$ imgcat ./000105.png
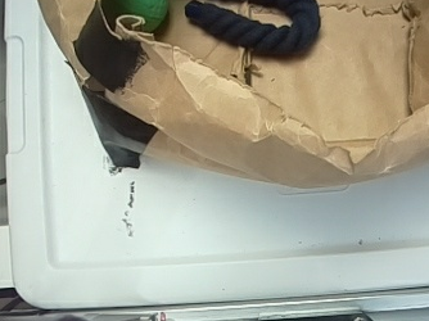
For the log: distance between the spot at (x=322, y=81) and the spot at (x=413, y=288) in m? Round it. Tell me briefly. approx 0.14 metres
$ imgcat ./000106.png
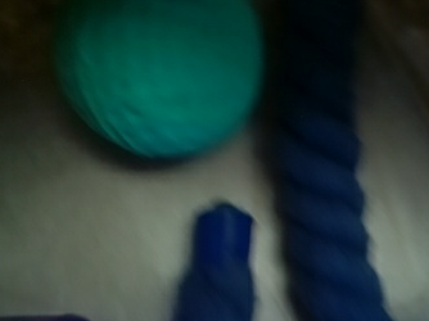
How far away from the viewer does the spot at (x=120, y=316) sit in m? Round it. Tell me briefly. Somewhere near 0.08 metres.
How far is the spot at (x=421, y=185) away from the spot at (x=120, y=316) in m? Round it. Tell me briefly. Just about 0.07 metres.
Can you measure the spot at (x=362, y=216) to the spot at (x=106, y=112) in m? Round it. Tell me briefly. Straight line: 0.05 metres.
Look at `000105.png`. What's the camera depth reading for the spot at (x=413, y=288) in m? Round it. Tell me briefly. About 0.24 metres from the camera.
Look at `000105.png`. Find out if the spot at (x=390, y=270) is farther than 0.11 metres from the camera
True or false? True.
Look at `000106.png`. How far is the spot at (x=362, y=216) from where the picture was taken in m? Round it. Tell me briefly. Estimated at 0.08 metres.
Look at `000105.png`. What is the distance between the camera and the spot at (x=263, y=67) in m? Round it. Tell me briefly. The camera is 0.27 metres from the spot at (x=263, y=67).
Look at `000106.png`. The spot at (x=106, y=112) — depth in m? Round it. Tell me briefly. About 0.08 metres from the camera.
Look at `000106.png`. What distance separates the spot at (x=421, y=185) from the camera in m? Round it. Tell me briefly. 0.09 metres.
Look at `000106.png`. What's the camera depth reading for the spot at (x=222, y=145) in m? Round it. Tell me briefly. The camera is 0.09 metres from the spot at (x=222, y=145).
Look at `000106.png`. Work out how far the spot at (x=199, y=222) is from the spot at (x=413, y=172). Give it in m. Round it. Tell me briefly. Around 0.05 metres, point to point.
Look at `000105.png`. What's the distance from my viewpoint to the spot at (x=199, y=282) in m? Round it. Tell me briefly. I'd say 0.26 metres.
